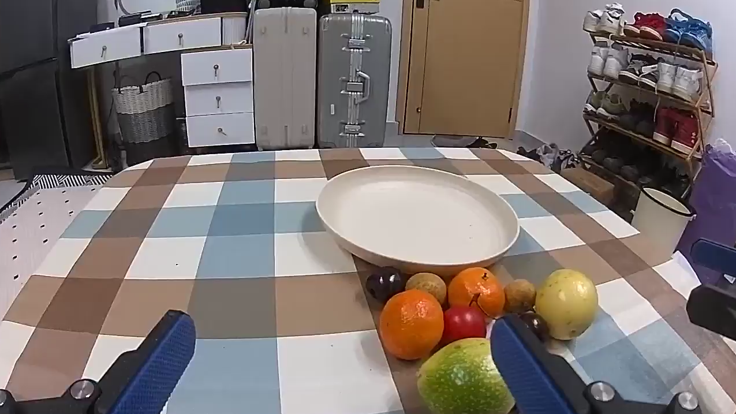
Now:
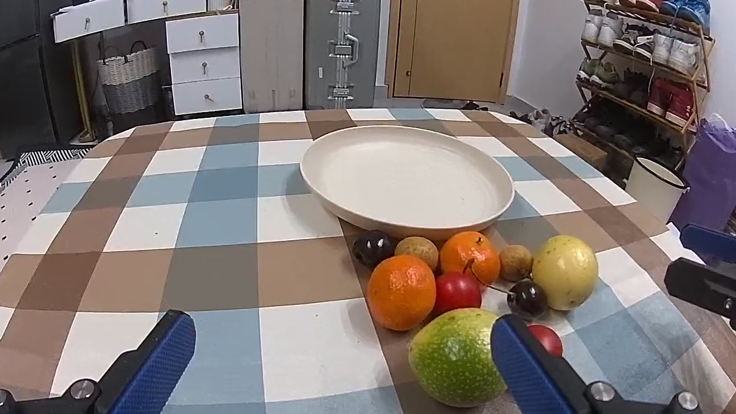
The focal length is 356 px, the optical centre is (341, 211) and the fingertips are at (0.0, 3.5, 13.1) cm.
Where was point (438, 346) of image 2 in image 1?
[445, 372]
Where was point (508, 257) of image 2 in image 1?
[513, 291]
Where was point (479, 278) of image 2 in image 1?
[484, 311]
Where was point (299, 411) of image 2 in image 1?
out of view
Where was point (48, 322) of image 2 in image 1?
[69, 342]
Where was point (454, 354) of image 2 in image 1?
[459, 379]
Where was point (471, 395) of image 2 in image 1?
out of view
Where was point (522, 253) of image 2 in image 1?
[526, 287]
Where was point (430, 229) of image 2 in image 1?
[440, 265]
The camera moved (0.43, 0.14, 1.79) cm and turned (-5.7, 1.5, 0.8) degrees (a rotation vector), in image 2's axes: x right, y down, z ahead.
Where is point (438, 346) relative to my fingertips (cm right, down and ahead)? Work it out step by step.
Match in image 1: (445, 372)
Lens distortion: too large to triangulate
Depth by eye ≈ 16.4 cm
Right of the camera ≈ 4.8 cm
Down from the camera ≈ 6.8 cm
Offset = (right, down, depth) − fingertips = (4.8, 6.8, 16.4) − (0.0, 3.5, 13.1) = (4.8, 3.3, 3.3) cm
Between the fingers? no
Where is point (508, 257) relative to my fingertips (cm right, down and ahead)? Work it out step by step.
Match in image 1: (513, 291)
Lens distortion: too large to triangulate
Depth by eye ≈ 26.0 cm
Right of the camera ≈ 13.3 cm
Down from the camera ≈ 3.7 cm
Offset = (right, down, depth) − fingertips = (13.3, 3.7, 26.0) − (0.0, 3.5, 13.1) = (13.3, 0.2, 12.9) cm
Between the fingers? no
